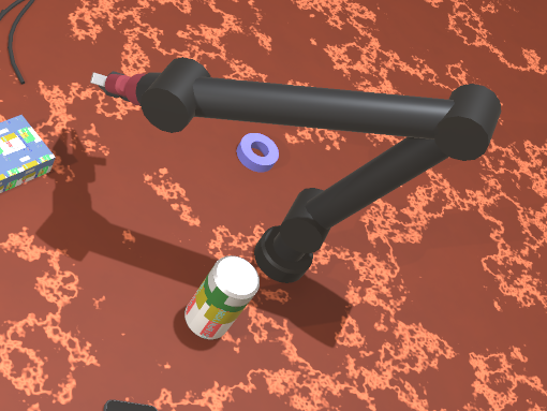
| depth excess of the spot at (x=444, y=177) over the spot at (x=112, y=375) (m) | 0.5 |
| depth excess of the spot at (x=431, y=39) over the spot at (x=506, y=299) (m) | 0.3 |
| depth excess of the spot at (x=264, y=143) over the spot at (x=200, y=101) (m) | 0.4 |
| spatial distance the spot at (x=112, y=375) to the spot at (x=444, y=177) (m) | 0.8 |
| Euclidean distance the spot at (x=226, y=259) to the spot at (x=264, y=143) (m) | 0.3 |
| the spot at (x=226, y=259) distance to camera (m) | 1.2 |
